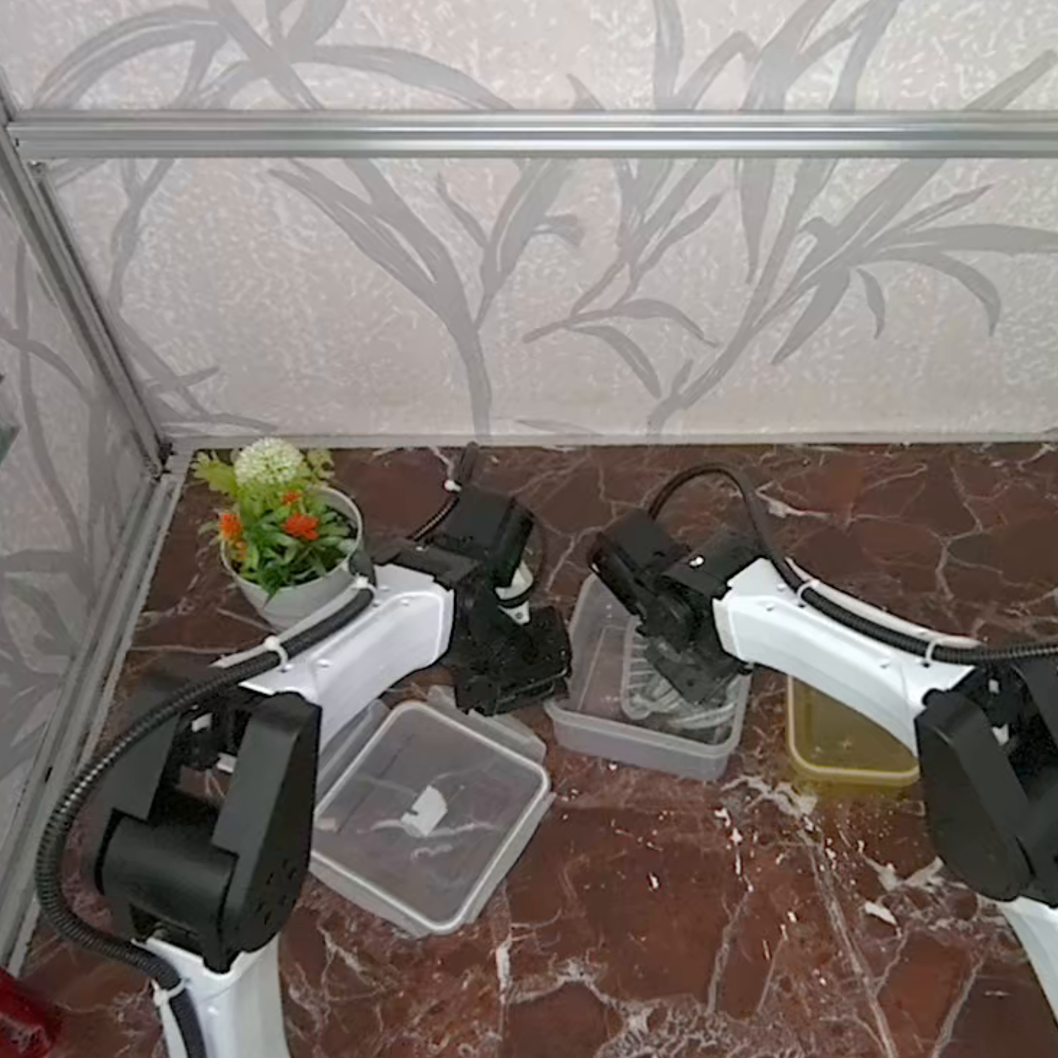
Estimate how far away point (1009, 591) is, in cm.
110.9
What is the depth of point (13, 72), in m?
0.925
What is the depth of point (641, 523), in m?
0.820
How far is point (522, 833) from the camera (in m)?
0.916
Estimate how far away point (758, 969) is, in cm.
86.7
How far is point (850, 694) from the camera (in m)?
0.651
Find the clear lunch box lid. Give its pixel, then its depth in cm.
(432, 818), 94.4 cm
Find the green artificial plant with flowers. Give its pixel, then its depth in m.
(278, 523), 0.943 m
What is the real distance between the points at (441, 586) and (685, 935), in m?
0.394
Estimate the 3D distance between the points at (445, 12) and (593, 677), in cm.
60.8
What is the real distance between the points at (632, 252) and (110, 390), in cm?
58.5
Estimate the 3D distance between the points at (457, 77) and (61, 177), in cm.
39.5
